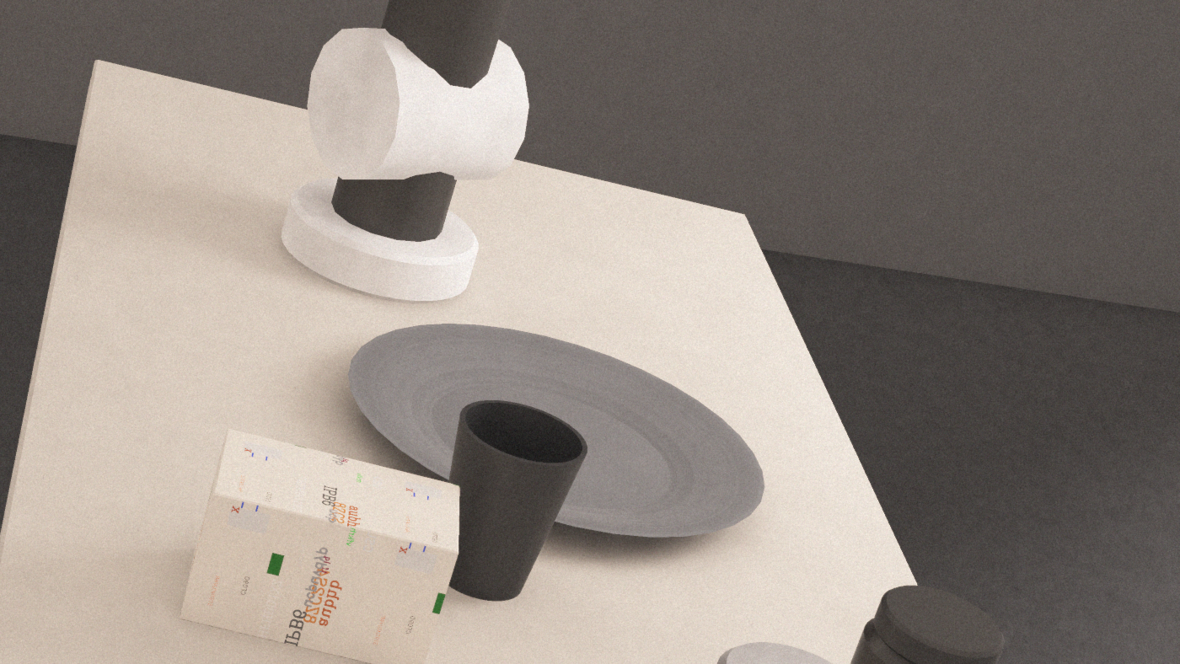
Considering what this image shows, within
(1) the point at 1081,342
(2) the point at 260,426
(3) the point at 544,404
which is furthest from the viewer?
(1) the point at 1081,342

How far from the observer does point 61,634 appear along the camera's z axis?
3.922 ft

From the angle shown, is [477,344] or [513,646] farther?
[477,344]

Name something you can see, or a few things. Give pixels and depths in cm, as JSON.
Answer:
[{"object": "box", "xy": [323, 552], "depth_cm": 122.7}, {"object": "cup", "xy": [508, 492], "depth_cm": 131.3}]

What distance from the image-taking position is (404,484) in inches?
50.37

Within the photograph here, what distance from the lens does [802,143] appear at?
4420 millimetres

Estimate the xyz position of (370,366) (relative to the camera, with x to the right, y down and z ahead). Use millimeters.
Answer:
(-135, 22, 1539)

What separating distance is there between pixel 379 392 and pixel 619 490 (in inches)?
6.20

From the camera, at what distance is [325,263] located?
167.8cm

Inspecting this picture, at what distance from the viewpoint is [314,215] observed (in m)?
1.69

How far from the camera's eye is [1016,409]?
413.6 cm

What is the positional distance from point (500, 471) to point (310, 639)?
0.14 metres

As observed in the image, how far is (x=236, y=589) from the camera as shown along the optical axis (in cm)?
123.4

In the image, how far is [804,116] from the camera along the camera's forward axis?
439.6 cm

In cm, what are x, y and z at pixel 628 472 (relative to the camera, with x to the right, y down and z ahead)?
(2.4, 8.7, 154.0)

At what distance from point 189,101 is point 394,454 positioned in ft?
1.81

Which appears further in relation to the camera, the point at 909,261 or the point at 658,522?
the point at 909,261

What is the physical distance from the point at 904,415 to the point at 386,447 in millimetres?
2562
